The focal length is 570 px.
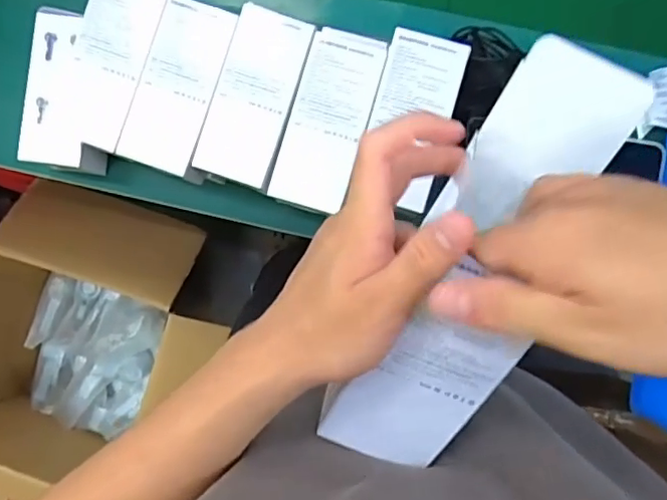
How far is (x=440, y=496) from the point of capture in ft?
0.973

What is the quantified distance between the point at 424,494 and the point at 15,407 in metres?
1.321

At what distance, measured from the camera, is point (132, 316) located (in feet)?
4.282

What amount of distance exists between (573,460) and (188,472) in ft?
0.724

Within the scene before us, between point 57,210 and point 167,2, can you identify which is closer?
point 167,2

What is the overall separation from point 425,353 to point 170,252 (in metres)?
0.958

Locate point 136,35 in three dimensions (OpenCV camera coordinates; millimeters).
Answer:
(-191, -207, 549)

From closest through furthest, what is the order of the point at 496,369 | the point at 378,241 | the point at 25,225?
the point at 378,241, the point at 496,369, the point at 25,225

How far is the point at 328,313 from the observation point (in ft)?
0.894

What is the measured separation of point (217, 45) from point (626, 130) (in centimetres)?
38.4

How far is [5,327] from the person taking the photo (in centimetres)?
127.5

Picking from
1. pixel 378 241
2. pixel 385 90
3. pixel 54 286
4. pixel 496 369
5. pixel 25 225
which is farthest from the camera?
pixel 54 286

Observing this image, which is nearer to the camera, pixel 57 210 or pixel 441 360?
pixel 441 360

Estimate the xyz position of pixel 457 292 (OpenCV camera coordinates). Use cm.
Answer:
(5.1, 1.7, 23.7)

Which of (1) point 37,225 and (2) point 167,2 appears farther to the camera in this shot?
(1) point 37,225

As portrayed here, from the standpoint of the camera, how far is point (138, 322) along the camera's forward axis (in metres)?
1.291

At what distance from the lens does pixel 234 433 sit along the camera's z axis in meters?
0.298

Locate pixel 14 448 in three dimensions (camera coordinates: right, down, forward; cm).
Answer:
(-73.5, 45.7, 129.8)

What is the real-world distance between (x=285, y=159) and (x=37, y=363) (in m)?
1.165

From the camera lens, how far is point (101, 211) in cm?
117.6

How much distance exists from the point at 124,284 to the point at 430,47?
87.7cm

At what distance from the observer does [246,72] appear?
1.780 feet

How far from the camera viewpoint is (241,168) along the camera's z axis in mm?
545
